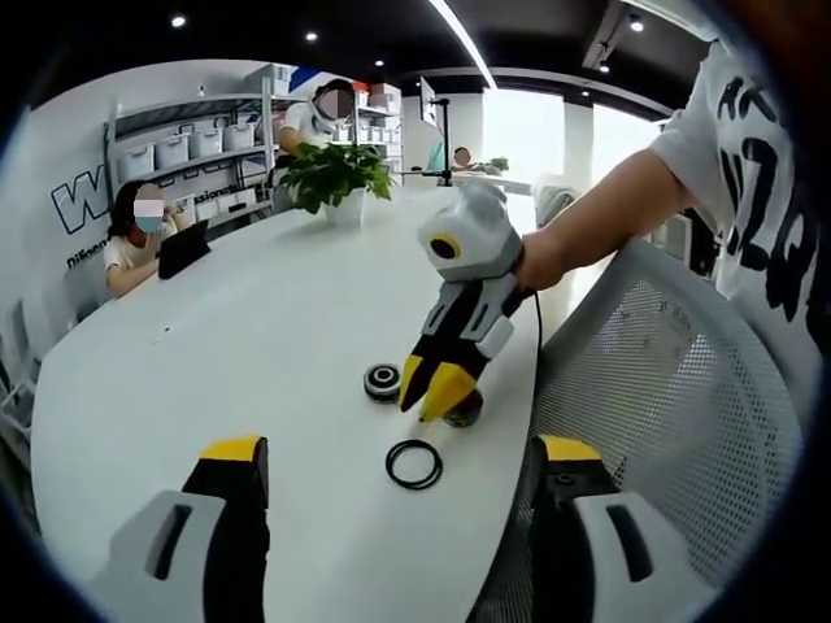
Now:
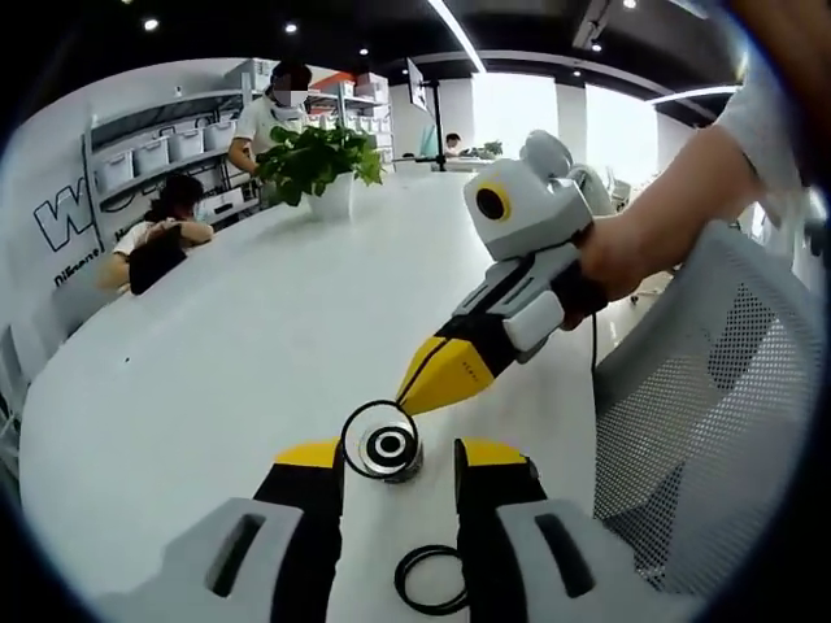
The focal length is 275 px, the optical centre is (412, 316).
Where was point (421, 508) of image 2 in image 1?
[404, 418]
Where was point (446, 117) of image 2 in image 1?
[455, 132]
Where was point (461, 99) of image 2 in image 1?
[472, 113]
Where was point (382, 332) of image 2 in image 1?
[385, 315]
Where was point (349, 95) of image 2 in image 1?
[363, 105]
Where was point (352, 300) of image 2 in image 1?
[363, 292]
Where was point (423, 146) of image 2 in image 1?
[431, 160]
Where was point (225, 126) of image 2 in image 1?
[243, 128]
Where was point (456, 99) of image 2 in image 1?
[467, 113]
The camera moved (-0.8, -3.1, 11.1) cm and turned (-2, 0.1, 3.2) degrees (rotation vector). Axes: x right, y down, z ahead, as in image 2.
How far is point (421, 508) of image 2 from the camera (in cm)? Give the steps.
In image 1: (404, 418)
Lens distortion: too large to triangulate
Depth ≈ 14.3 cm
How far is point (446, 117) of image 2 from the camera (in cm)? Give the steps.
In image 1: (455, 132)
Lens distortion: too large to triangulate
Depth ≈ 422.1 cm
